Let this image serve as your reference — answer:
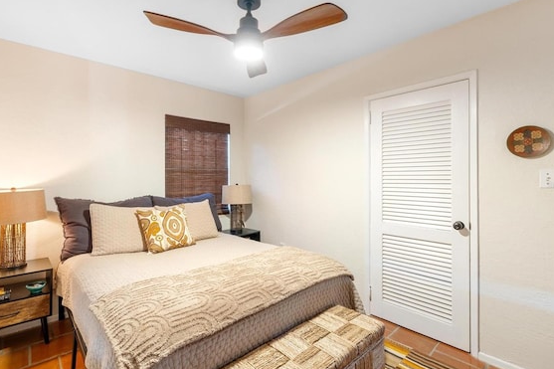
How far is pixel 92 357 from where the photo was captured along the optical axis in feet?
4.19

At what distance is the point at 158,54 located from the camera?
262 centimetres

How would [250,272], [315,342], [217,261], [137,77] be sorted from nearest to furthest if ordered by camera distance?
[315,342], [250,272], [217,261], [137,77]

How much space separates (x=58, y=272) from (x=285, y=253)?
72.9 inches

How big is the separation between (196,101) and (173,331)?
3.01m

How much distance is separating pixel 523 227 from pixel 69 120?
12.3ft

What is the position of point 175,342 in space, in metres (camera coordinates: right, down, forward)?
(-0.39, 0.61, 1.09)

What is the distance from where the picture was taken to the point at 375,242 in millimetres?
2749

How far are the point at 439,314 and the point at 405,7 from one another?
2323 millimetres

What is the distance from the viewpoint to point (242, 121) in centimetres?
411

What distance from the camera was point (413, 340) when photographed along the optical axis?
7.87 feet

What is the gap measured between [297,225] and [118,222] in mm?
1912

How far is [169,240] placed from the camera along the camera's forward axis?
7.66 feet

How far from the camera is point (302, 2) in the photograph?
1918mm

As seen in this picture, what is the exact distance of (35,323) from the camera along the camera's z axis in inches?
97.2

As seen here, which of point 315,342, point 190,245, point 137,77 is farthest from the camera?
point 137,77

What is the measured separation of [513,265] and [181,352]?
7.14ft

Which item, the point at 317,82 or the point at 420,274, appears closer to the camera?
the point at 420,274

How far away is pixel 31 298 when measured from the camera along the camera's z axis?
2.09 m

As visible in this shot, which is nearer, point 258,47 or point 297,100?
point 258,47

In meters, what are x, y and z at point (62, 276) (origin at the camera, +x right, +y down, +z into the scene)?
(-1.63, 0.69, 2.11)

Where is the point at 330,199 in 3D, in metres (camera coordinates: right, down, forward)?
(0.56, 0.16, 3.09)

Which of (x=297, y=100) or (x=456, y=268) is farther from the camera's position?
(x=297, y=100)
